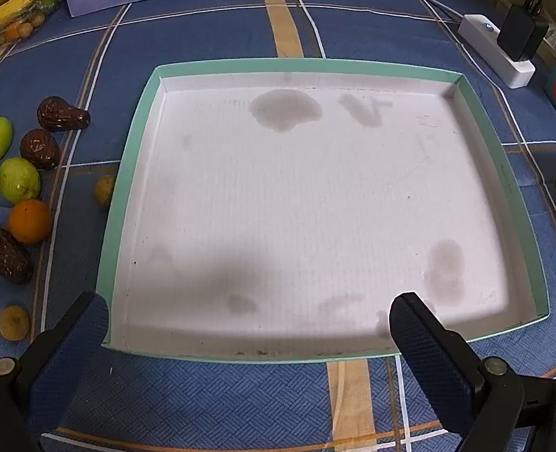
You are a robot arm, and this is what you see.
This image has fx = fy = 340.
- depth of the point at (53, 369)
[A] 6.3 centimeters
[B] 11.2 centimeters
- A
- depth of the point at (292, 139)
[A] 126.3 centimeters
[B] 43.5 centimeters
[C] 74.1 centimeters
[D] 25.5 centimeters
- D
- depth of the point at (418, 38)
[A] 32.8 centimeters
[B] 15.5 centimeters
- A
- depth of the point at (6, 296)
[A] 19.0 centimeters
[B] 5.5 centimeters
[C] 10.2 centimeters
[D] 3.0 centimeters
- A
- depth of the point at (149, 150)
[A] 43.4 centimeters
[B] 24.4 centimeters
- B
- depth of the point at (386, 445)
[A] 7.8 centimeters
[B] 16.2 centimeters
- B
